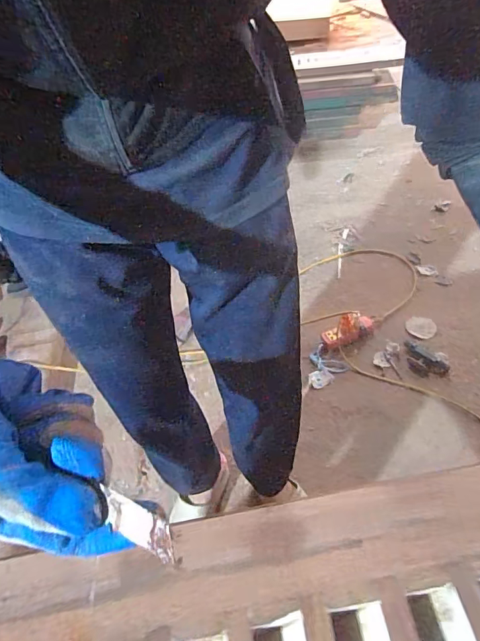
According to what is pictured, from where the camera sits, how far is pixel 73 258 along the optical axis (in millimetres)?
484

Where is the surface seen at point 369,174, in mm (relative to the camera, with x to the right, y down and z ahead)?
(618, -696, 1902)

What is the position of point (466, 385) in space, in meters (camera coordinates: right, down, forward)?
(0.630, 0.175, 1.132)

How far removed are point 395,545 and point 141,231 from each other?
0.375 meters

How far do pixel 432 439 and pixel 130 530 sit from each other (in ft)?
3.261

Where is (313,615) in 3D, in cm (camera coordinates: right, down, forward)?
(3.8, 14.9, 22.4)

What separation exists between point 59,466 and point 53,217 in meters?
0.302

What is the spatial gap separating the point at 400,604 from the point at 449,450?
0.916 meters

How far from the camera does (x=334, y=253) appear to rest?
5.038 ft

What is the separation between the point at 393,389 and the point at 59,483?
105.0 cm

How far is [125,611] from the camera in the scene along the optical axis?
0.239 metres

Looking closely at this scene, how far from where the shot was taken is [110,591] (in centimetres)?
24.5

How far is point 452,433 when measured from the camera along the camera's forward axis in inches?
40.63

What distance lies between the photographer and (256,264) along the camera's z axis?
0.508m

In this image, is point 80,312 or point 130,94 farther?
point 80,312

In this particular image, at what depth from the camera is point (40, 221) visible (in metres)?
0.447

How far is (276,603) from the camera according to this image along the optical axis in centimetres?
23.0

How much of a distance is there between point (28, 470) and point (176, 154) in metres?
0.294

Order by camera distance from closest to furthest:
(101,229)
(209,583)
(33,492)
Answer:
(33,492)
(209,583)
(101,229)

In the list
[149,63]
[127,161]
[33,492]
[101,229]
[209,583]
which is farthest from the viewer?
[101,229]

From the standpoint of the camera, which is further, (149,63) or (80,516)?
(149,63)

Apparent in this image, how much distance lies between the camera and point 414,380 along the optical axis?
114.2 centimetres
